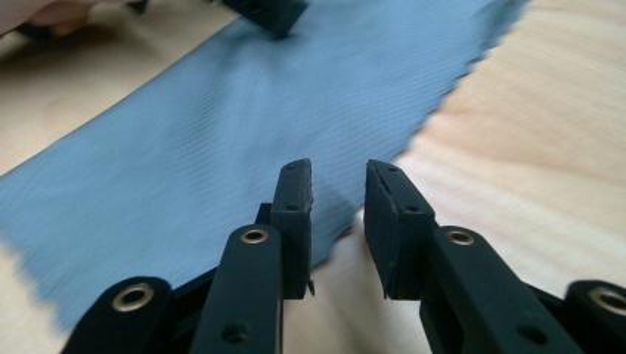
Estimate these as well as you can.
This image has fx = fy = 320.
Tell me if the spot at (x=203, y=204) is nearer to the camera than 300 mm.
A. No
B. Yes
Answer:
B.
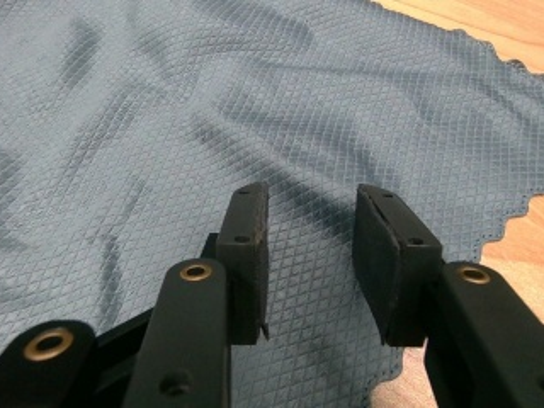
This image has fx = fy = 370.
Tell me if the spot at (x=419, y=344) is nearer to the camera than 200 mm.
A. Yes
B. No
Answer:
A.
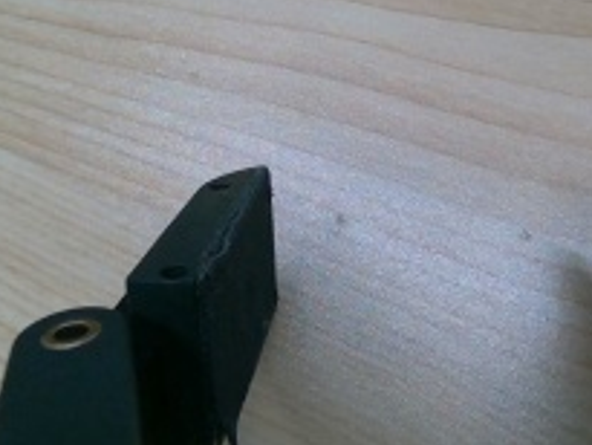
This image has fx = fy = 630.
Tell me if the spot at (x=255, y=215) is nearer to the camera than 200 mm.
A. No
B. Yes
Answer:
B.
